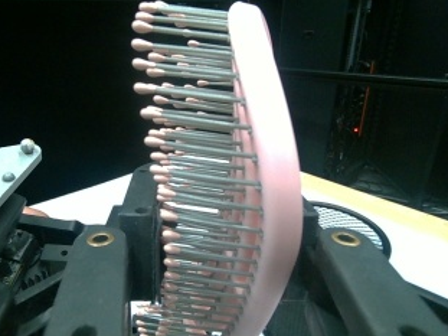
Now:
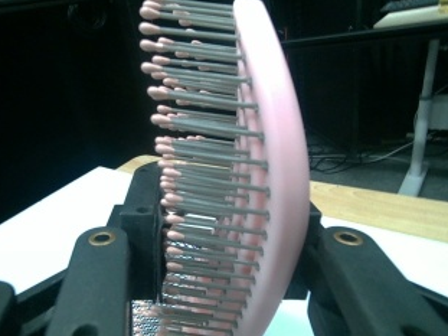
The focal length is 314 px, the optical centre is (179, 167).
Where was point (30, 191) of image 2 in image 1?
[106, 159]
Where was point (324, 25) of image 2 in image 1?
[418, 67]
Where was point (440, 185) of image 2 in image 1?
out of view
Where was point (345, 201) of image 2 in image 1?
[435, 227]
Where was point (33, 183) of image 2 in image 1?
[110, 154]
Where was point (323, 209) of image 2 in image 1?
[414, 229]
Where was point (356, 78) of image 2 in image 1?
[440, 126]
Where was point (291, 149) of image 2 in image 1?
moved
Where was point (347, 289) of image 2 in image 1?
on the gripper
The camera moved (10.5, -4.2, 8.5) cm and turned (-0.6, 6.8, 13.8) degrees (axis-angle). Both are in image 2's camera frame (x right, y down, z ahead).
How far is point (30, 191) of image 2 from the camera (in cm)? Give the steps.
Match in image 1: (106, 159)
Lens distortion: small
Corrected for the turn = (106, 159) rotated by (0.6, -6.8, -13.8) degrees = (66, 178)
Parallax in x = 66 - 30 = 36 px
Pixels from centre = 66 - 179 = -113 px
Depth = (focal length * move right - pixels from centre * move ahead) / parallax = (314 * 10.5 - (-113) * 8.5) / 36 = (3297 - (-960.5)) / 36 = 4257.5 / 36 = 118.3 cm
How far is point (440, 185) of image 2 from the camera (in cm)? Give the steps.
Match in image 1: out of view, so can't triangulate
Depth ≈ 140.0 cm
